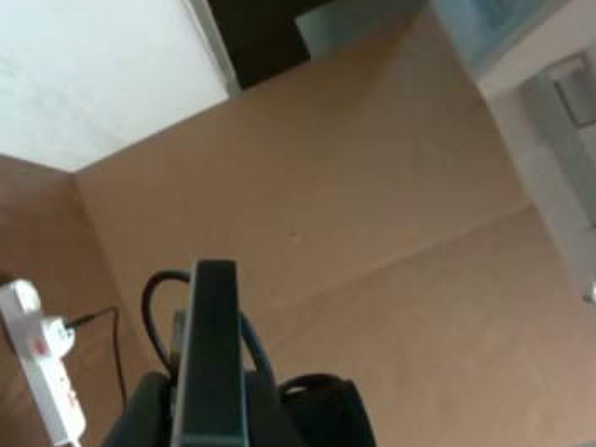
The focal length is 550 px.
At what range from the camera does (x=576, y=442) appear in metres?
1.008

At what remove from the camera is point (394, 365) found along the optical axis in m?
1.029

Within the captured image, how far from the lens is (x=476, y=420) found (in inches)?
40.06

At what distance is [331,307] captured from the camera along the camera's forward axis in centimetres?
103.8

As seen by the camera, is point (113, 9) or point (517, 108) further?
point (517, 108)

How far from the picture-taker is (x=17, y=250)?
729 millimetres

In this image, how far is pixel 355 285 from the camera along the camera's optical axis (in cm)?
103.6

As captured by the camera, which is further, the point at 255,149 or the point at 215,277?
the point at 255,149

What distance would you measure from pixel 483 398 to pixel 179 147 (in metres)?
0.711

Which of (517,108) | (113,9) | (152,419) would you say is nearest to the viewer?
(152,419)

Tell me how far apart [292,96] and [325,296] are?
37.7 cm

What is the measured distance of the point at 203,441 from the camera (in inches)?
2.74

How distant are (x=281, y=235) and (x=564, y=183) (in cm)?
268.4

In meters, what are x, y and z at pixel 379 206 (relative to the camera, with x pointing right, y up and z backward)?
(0.142, 0.031, -1.034)

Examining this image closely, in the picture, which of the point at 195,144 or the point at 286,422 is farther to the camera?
the point at 195,144

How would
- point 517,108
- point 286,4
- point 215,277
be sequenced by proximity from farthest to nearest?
point 517,108
point 286,4
point 215,277

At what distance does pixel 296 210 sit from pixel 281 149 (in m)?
0.118

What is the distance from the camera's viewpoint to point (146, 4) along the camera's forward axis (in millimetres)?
576

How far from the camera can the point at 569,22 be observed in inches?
92.86

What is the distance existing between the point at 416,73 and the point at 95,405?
2.567 feet

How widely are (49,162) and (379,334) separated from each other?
2.213 feet

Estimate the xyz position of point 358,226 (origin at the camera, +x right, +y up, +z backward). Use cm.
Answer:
(10.6, -0.6, -103.6)

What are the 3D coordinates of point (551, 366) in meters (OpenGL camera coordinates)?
(0.421, -0.242, -1.015)
